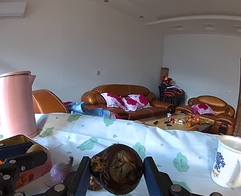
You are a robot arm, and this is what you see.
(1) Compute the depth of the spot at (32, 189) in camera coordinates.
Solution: 7.3 in
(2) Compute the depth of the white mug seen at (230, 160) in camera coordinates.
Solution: 8.0 in
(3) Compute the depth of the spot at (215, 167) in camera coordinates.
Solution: 9.5 in
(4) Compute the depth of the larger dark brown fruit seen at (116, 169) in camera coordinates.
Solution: 3.8 in
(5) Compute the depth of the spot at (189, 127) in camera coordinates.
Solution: 66.4 in
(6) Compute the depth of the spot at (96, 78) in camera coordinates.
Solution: 121.2 in
